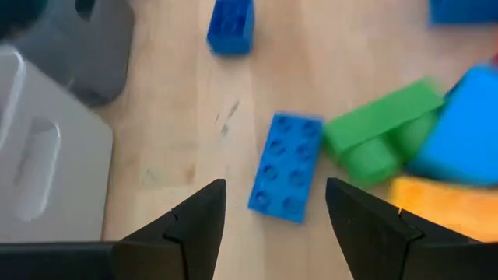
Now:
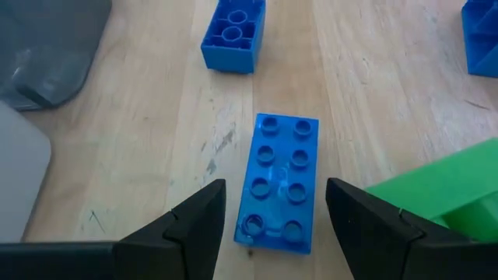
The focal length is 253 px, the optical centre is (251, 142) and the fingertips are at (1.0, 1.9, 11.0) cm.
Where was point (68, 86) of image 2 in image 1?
[116, 85]
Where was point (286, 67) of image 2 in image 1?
[276, 44]
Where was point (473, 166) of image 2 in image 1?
[409, 98]
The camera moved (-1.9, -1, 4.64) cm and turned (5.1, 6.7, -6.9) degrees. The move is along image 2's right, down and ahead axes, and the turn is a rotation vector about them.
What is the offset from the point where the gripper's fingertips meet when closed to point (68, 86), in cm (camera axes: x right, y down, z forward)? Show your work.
In image 1: (116, 85)
Lens distortion: small
Without the rotation = (116, 85) rotated by (-5.1, -6.7, 6.9) degrees = (86, 87)
Shift in x = 86 - 68 = 18 px
Pixels from centre = 86 - 251 = -165 px
Depth = (focal length * move right - pixels from centre * move ahead) / shift = (253 * (-1.9) - (-165) * 4.64) / 18 = (-480.7 - (-765.6)) / 18 = 284.9 / 18 = 15.8 cm
Right of the camera = (x - centre x) * depth / focal length = (68 - 251) * 15.8 / 253 = -11.4 cm
Down from the camera = (y - centre y) * depth / focal length = (86 - 142) * 15.8 / 253 = -3.5 cm
Offset = (right, down, depth) - fingertips = (-11.4, -3.5, 15.8) - (1.0, 1.9, 11.0) = (-12.4, -5.4, 4.8) cm
Would the fingertips close on that exact spot? no
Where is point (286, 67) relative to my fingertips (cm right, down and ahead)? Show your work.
In image 1: (276, 44)
Lens distortion: small
Without the rotation = (276, 44) rotated by (-5.1, -6.7, 6.9) degrees = (256, 71)
Shift in x = 256 - 286 = -30 px
Pixels from centre = 256 - 251 = 5 px
Depth = (focal length * move right - pixels from centre * move ahead) / shift = (253 * (-1.9) - 5 * 4.64) / (-30) = (-480.7 - 23.2) / (-30) = -503.9 / (-30) = 16.8 cm
Right of the camera = (x - centre x) * depth / focal length = (286 - 251) * 16.8 / 253 = 2.3 cm
Down from the camera = (y - centre y) * depth / focal length = (67 - 142) * 16.8 / 253 = -5.0 cm
Offset = (right, down, depth) - fingertips = (2.3, -5.0, 16.8) - (1.0, 1.9, 11.0) = (1.3, -6.9, 5.8) cm
Would the fingertips close on that exact spot? no
